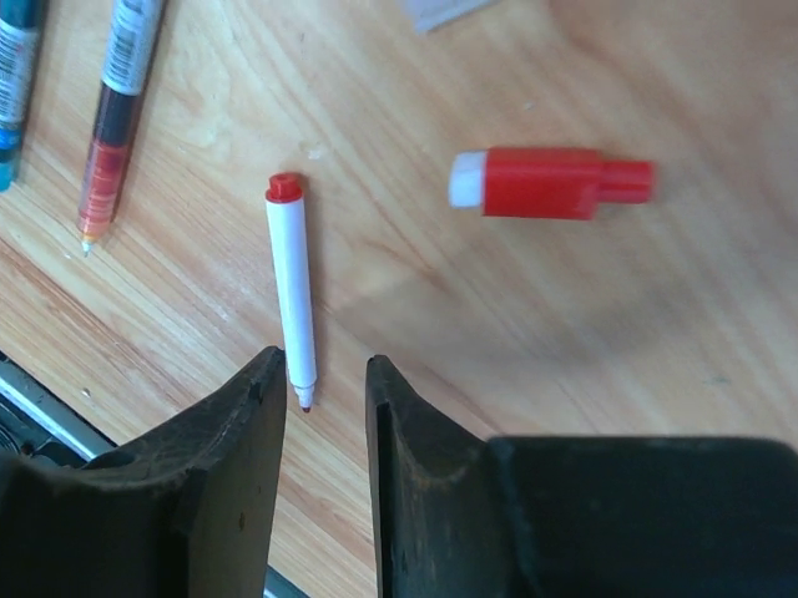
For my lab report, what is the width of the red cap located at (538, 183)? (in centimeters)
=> 1.5 cm
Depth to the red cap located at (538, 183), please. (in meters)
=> 0.112 m
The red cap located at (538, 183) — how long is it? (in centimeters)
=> 4.1 cm
